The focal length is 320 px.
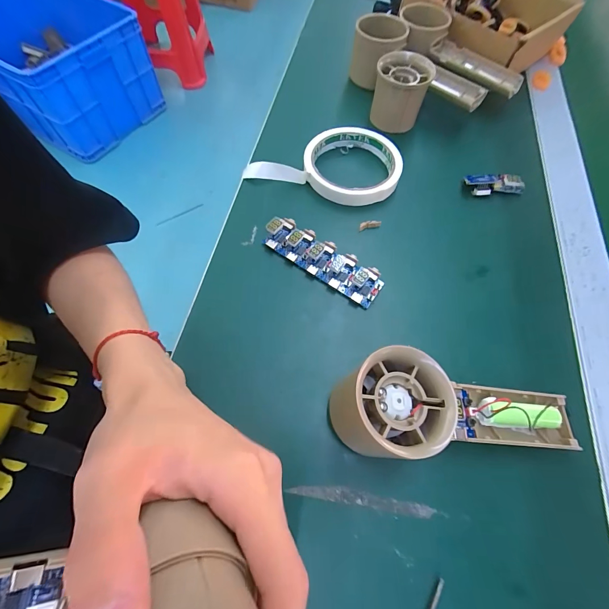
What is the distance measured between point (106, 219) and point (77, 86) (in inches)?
45.87

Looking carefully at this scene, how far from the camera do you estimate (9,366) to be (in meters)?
0.232

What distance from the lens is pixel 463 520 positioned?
0.643ft

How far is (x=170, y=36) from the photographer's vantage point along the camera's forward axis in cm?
129.2

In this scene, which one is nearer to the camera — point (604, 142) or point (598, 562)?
point (598, 562)

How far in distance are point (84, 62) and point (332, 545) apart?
56.29 inches

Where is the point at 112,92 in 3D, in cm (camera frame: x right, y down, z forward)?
(-68.1, -75.3, 112.4)

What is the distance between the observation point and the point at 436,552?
0.616 ft

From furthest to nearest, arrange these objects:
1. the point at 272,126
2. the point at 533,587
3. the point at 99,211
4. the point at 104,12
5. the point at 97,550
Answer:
the point at 104,12
the point at 272,126
the point at 99,211
the point at 533,587
the point at 97,550

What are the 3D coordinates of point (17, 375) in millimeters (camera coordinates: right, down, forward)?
(-220, 54, 243)

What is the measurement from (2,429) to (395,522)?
0.298 meters

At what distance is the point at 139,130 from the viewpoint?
1245 mm

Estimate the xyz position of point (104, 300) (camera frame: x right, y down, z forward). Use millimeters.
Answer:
(-151, -3, 238)

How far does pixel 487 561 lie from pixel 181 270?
49.82 inches

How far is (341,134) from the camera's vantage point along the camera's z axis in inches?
12.81

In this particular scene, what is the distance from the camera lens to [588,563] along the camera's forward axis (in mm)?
187

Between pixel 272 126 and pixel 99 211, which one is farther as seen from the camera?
pixel 272 126

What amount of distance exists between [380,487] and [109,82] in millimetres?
1465

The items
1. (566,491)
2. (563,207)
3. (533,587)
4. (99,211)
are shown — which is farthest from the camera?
(563,207)

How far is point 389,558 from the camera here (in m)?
0.186

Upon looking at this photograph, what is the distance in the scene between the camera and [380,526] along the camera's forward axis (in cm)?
19.3

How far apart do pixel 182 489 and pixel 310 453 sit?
0.338 feet

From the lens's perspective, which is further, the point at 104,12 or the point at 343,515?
the point at 104,12
